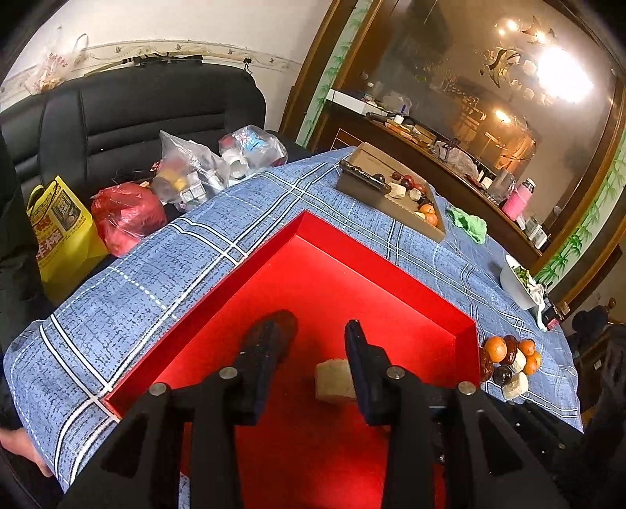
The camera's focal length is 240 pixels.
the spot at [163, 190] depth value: 633 millimetres
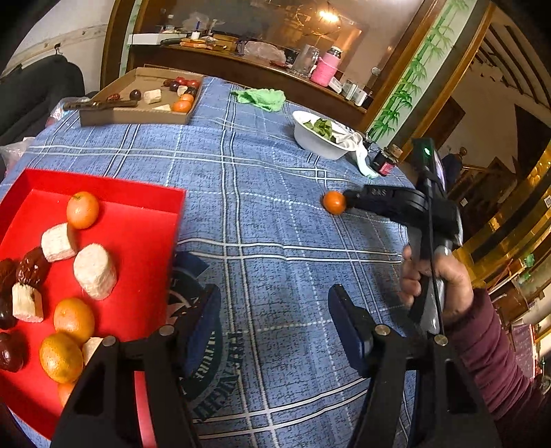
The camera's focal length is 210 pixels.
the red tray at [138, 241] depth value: 164 millimetres
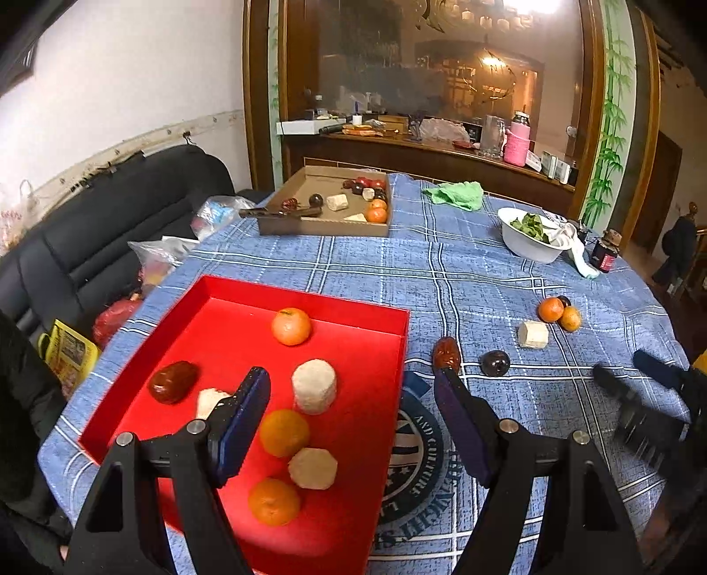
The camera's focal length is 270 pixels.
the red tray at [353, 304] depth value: 255 millimetres
